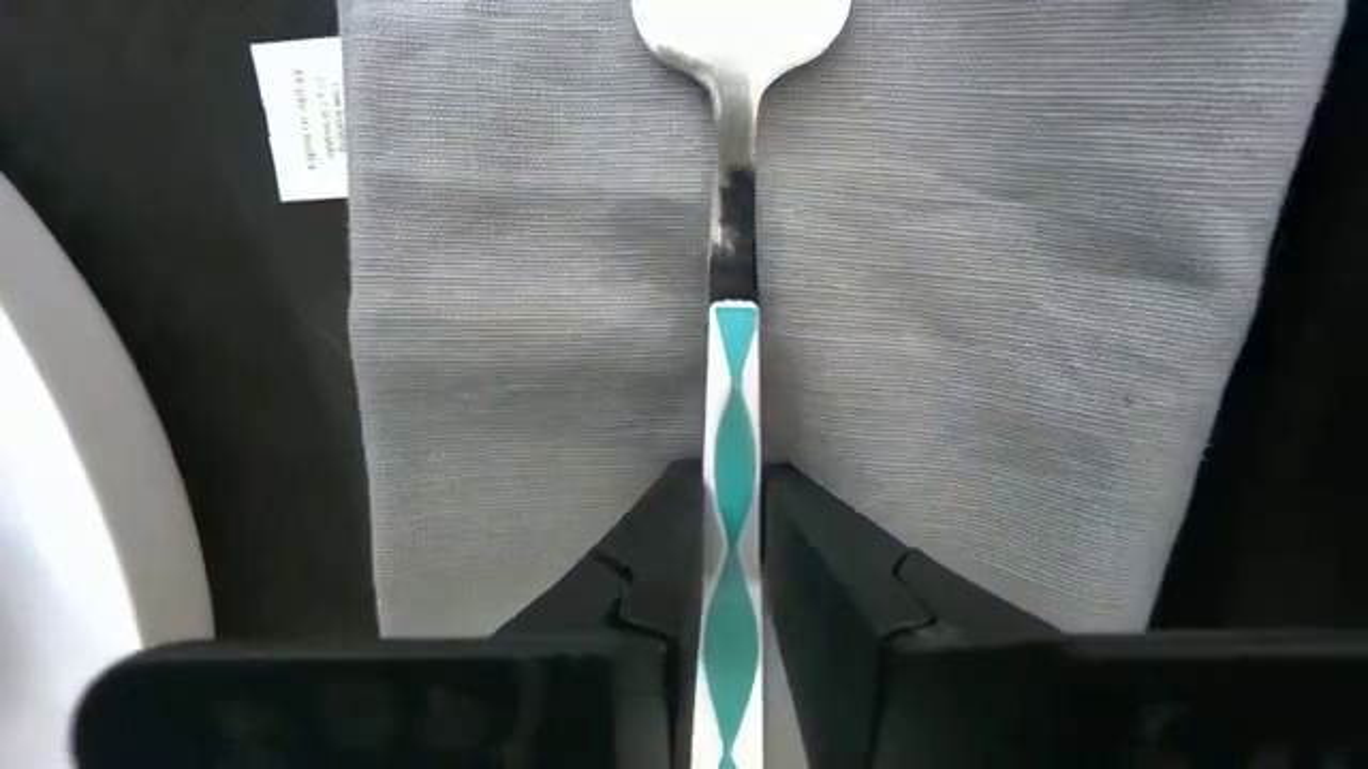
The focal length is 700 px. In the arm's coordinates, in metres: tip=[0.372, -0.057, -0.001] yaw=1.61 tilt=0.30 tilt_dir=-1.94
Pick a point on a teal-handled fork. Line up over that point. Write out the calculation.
Teal-handled fork: pixel (732, 406)
Spot straight below the gripper: (749, 503)
Offset right in the picture ≈ -0.002 m
Offset up in the picture ≈ 0.018 m
Picture right, in the arm's axes = (cos(yaw), sin(yaw)) = (cos(1.61), sin(1.61)) = (-0.039, 0.999)
Picture up, in the arm's axes = (-sin(yaw), cos(yaw)) = (-0.999, -0.039)
Move = offset right × picture right + offset up × picture up = -0.002 × (-0.039, 0.999) + 0.018 × (-0.999, -0.039) = (-0.018, -0.003) m
New position = tip + move = (0.372, -0.057) + (-0.018, -0.003) = (0.354, -0.060) m
Distance to move = √((-0.018)² + (-0.003)²) = 0.018 m
Lined up already (within 0.02 m)? 0.018 < 0.02, so yes
